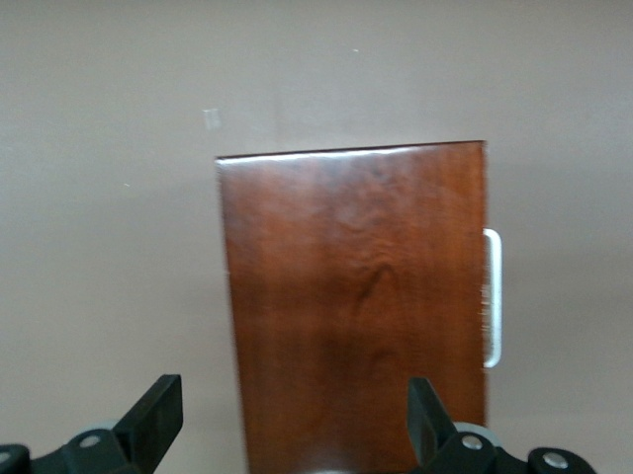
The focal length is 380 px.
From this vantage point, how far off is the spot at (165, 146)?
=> The photo places the spot at (165, 146) at a depth of 56.9cm.
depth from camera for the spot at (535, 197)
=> From where the picture was taken, the spot at (535, 197) is about 56.9cm away.
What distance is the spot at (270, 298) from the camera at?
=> The photo places the spot at (270, 298) at a depth of 38.1cm.
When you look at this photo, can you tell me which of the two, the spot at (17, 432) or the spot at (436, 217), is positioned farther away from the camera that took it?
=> Of the spot at (17, 432) and the spot at (436, 217), the more remote from the camera is the spot at (17, 432).
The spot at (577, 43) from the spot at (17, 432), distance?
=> The spot at (17, 432) lies at a distance from the spot at (577, 43) of about 105.9cm.
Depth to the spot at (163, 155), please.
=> The spot at (163, 155) lies at roughly 57.1cm from the camera.
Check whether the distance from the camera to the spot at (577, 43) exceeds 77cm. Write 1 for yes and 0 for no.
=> 0
